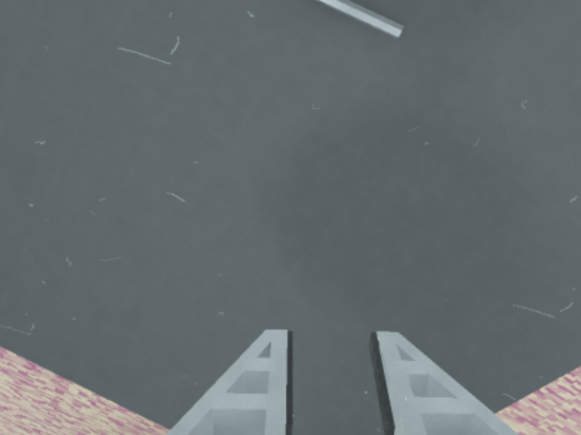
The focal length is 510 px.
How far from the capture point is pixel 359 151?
20.6cm

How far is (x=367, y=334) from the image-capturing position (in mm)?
266

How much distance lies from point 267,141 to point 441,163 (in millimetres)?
70

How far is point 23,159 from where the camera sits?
0.233 m

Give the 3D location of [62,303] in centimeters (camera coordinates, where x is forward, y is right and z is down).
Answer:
(28.8, -12.9, 4.9)

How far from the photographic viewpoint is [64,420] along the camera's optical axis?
1887 mm

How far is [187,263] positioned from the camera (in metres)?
0.256

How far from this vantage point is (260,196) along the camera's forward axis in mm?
226

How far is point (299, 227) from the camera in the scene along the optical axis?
233mm

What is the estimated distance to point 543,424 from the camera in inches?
58.93

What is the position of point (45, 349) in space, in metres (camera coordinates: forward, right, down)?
(0.315, -0.151, 0.081)

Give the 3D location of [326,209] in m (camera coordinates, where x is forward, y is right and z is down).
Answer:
(0.225, 0.016, -0.003)

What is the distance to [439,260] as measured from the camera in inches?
9.13
